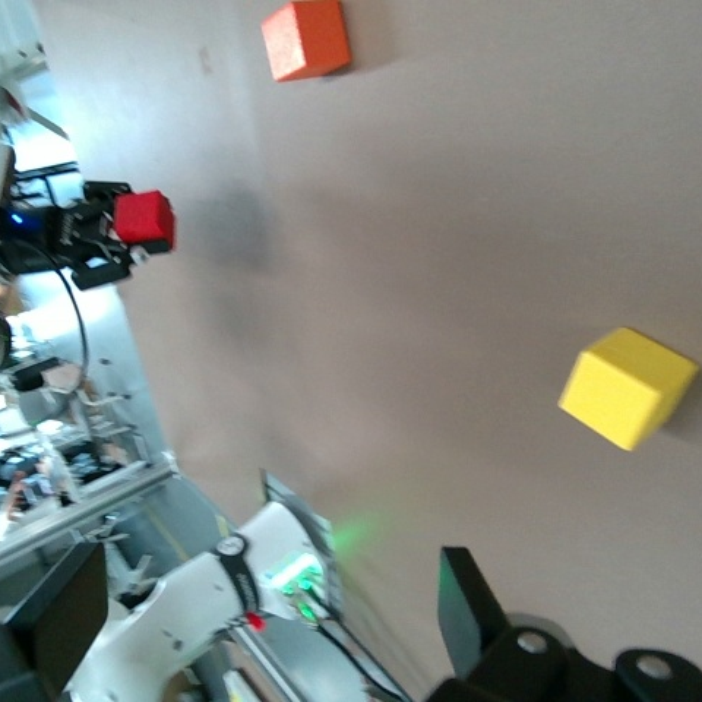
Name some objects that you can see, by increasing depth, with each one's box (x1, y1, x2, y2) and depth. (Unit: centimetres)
yellow cube: [559, 328, 699, 450]; 32.1 cm
orange cube: [262, 0, 351, 82]; 45.1 cm

